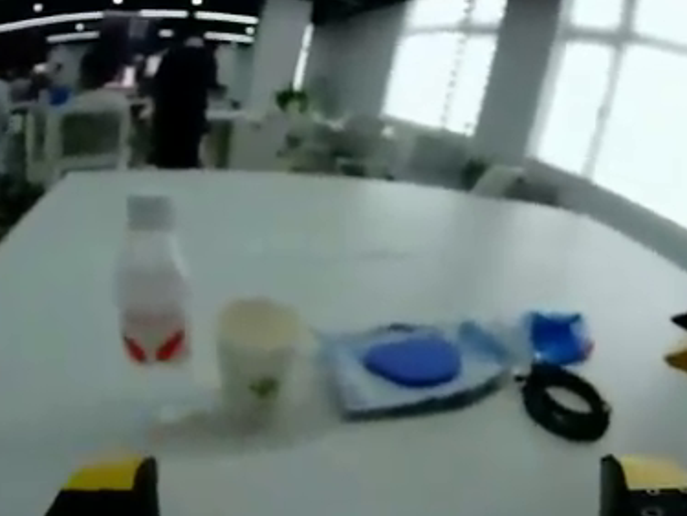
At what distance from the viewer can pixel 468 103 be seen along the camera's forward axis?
11.175 feet

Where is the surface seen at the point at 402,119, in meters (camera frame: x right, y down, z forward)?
(0.658, -1.634, 4.337)

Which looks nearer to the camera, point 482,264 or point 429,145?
point 482,264

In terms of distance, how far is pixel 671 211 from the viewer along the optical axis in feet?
5.758

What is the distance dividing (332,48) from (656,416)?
268.46 inches

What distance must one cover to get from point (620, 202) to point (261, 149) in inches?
109.10

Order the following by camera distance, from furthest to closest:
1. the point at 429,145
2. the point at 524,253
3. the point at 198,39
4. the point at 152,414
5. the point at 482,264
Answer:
the point at 429,145, the point at 198,39, the point at 524,253, the point at 482,264, the point at 152,414

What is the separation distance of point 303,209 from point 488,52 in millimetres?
3246

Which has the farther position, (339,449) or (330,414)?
(330,414)

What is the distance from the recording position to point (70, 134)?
197.6 cm

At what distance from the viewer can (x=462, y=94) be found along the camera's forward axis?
345.9 cm

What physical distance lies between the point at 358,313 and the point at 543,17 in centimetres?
334.4

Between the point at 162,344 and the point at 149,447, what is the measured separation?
0.281 ft

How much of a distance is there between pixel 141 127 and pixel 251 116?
937mm

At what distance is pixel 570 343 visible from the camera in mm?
464

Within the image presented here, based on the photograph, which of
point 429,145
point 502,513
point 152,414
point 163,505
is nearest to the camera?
point 163,505

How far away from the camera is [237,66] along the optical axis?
17.490ft

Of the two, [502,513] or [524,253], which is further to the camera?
[524,253]

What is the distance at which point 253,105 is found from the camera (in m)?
5.381

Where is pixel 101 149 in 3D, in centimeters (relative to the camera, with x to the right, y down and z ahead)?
(-157.5, -74.1, 210.9)

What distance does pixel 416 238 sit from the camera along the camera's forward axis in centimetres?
80.3

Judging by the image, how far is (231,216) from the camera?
73.3 cm

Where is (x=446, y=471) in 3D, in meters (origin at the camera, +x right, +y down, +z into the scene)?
(0.080, 0.168, 0.267)
